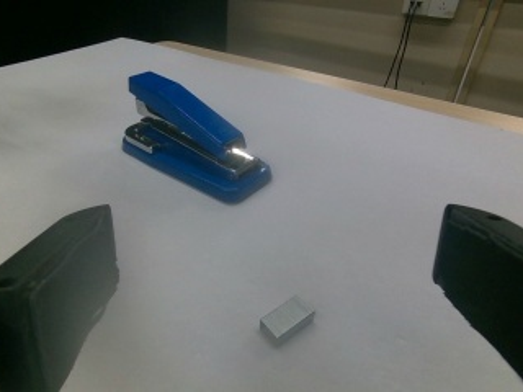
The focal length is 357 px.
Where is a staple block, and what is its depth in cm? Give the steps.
Position in the image: (286, 317)
Opposite edges: (265, 335), (307, 305)
Apparent size = sqrt((307 - 265)**2 + (335 - 305)**2) = 52 px
Physical size ~ 2.4 cm
Distance from the camera = focal length * physical size / apparent size = 357 * 2.4 / 52 = 16.5 cm
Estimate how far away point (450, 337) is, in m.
0.165
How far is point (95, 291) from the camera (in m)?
0.081
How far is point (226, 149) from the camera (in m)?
0.249
